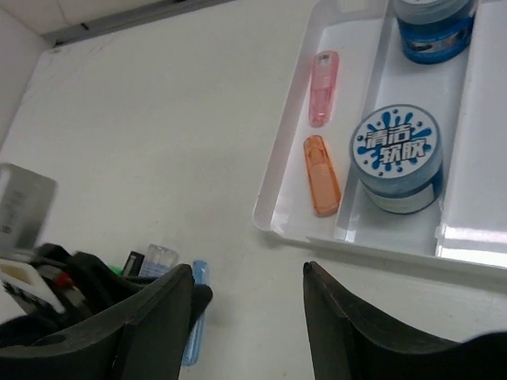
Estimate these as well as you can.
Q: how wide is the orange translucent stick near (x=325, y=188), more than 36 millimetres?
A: No
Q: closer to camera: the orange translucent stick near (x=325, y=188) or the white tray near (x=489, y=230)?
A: The white tray, by the look of it.
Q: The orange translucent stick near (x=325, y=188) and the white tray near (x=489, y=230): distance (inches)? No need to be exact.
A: roughly 5 inches
